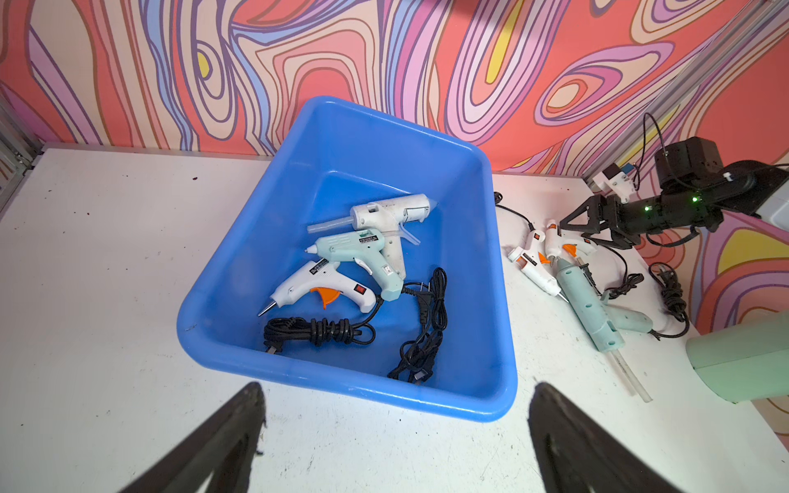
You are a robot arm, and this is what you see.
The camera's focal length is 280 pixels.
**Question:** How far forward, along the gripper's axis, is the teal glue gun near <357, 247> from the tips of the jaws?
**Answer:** roughly 11.2 in

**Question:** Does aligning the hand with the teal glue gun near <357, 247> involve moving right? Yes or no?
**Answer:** no

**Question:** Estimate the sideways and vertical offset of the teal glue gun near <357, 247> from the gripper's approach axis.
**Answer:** left by 2.1 in; down by 3.7 in

